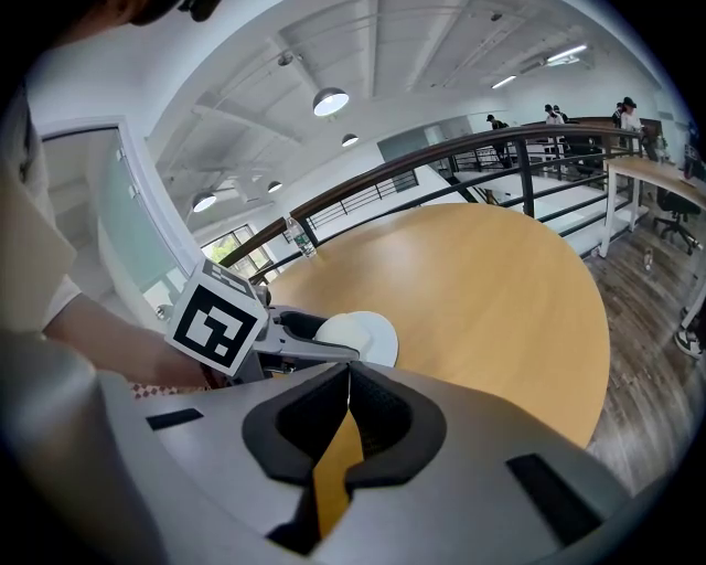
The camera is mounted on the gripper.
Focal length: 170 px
depth from camera for the spot at (410, 332)
Reply in plain English.
Its depth is about 21.8 centimeters.
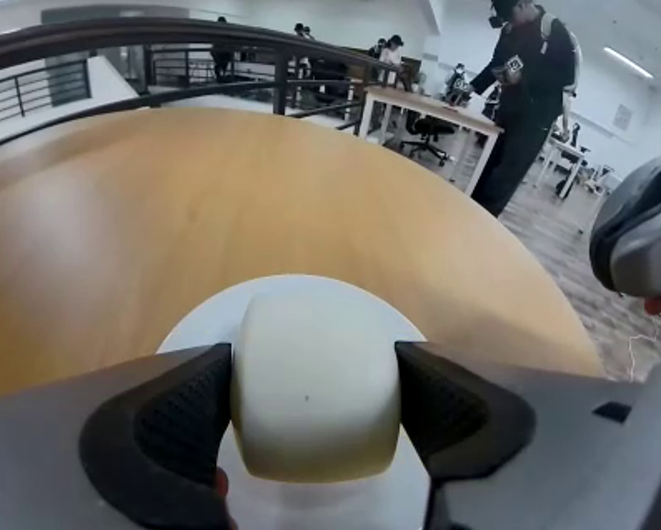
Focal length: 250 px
depth from camera for the spot at (327, 414)
Reply in plain English.
Its depth is about 7.0 centimeters.
